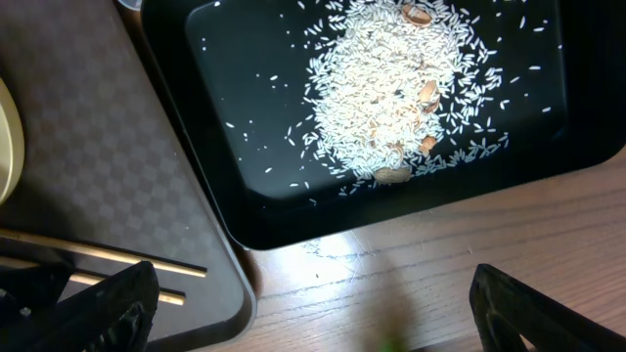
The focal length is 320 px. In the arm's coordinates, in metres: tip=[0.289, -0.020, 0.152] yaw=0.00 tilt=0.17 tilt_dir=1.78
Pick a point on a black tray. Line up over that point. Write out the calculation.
Black tray: pixel (565, 140)
Where the gripper would land: (318, 164)
Gap right in the picture: about 0.187 m
Gap up in the picture: about 0.024 m
Picture right, in the arm's axes = (cos(yaw), sin(yaw)) = (cos(0.00), sin(0.00)) = (1.000, 0.000)
Picture up, in the arm's axes = (-sin(yaw), cos(yaw)) = (0.000, 1.000)
Move = gap right * picture right + gap up * picture up = 0.187 * (1.000, 0.000) + 0.024 * (0.000, 1.000) = (0.187, 0.024) m
New position = tip + move = (0.289, -0.020) + (0.187, 0.024) = (0.476, 0.004) m
Distance to move = sqrt(0.187^2 + 0.024^2) = 0.189 m
Already lined up (within 0.02 m)? 0.189 >= 0.02, so no
